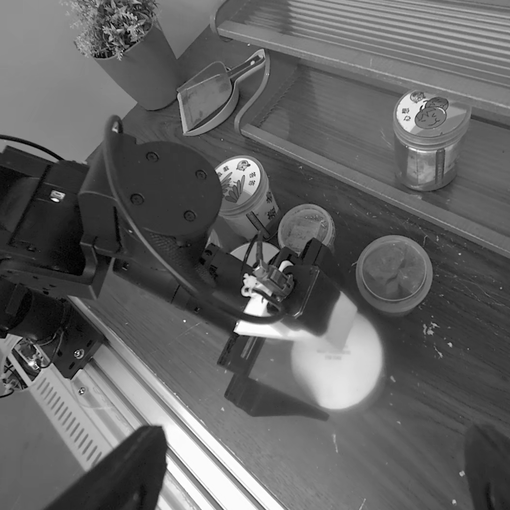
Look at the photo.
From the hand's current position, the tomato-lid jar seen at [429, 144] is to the right.
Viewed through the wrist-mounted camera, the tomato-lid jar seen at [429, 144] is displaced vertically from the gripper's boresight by 0.031m up.
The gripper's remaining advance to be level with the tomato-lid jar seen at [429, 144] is 0.314m.
